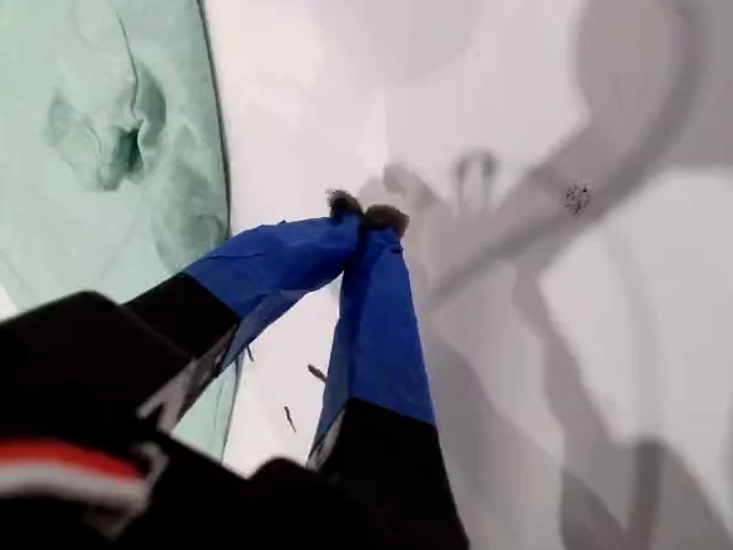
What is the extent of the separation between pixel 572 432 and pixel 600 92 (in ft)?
0.313

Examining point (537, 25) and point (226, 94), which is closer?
point (537, 25)

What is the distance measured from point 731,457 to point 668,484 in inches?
0.74

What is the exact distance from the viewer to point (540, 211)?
171 mm

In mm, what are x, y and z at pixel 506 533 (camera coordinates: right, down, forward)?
(47, 86, 206)

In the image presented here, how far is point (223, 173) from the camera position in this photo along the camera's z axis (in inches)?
9.84

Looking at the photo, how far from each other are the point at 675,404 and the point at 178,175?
197 mm

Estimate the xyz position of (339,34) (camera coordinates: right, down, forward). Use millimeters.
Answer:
(-9, -77, 198)

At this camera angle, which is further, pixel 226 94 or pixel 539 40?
pixel 226 94

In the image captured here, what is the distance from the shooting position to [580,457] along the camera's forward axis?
7.20 inches

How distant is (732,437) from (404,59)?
0.135 metres

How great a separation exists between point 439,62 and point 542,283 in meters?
0.070

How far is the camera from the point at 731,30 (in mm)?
138

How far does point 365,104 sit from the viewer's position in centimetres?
19.8

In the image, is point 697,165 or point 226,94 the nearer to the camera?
point 697,165

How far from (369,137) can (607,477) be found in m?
0.126

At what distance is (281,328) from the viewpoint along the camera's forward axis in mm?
251

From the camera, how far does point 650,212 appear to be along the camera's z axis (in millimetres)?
154

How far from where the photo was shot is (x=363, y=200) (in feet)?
0.678

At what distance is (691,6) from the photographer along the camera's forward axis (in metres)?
0.141

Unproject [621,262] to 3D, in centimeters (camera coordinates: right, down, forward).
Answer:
(6.6, -0.3, 16.1)
